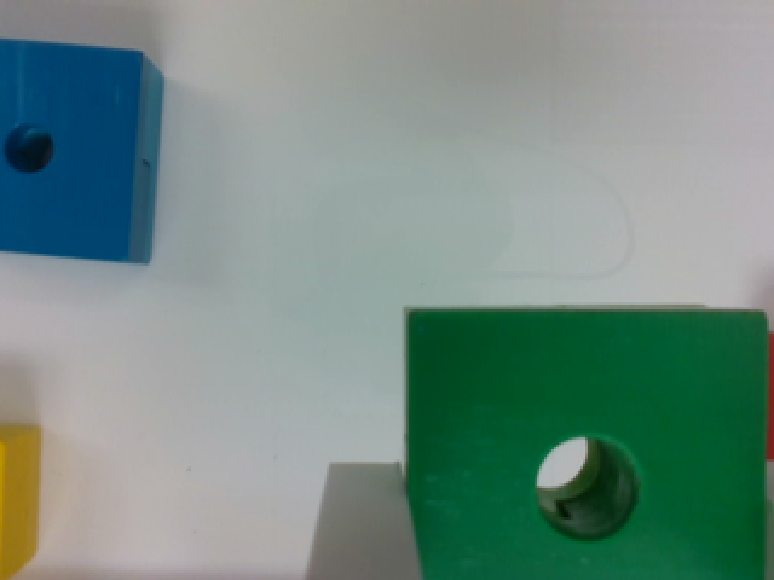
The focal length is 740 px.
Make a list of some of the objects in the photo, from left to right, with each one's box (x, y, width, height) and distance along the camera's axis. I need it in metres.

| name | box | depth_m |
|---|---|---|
| blue block | [0, 39, 164, 224] | 0.238 |
| yellow block | [0, 425, 41, 155] | 0.253 |

